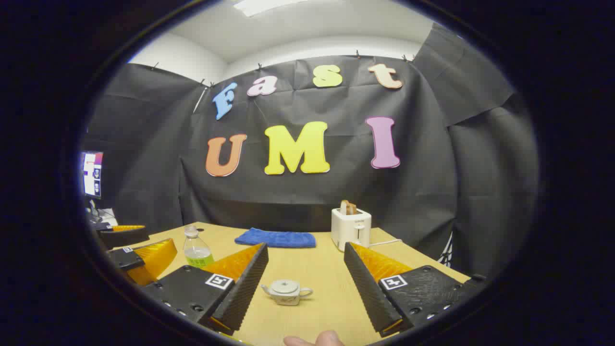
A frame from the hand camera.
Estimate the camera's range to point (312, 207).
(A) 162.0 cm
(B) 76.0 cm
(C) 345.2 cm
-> B
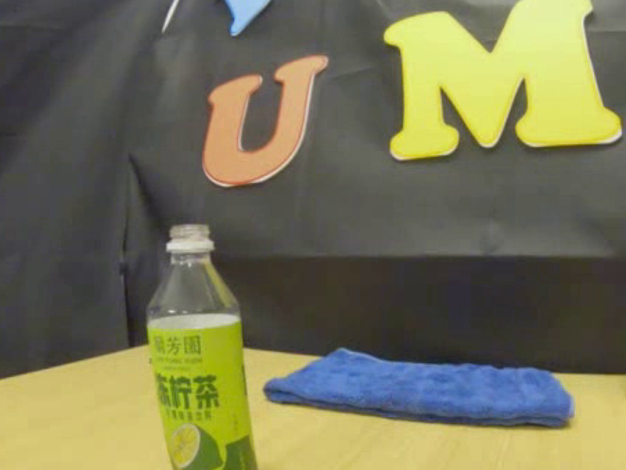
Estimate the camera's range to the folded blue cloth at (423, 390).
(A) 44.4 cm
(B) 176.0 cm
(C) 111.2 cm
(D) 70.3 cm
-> A
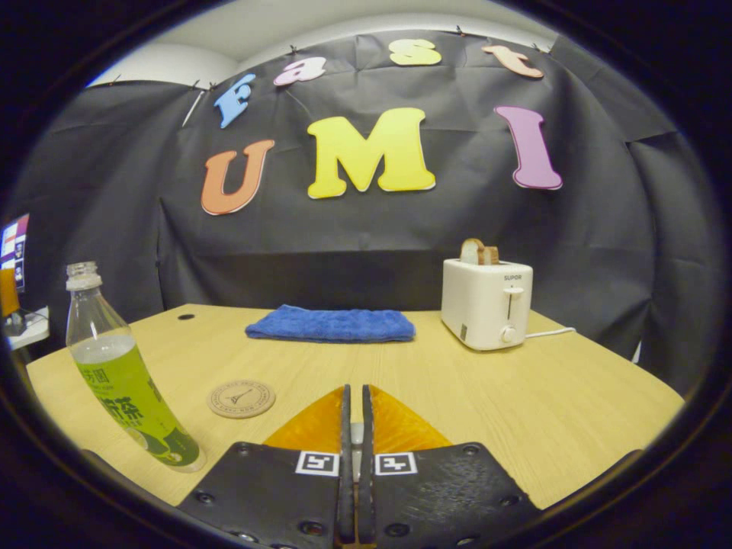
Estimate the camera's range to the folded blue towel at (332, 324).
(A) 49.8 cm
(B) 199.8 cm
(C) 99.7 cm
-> A
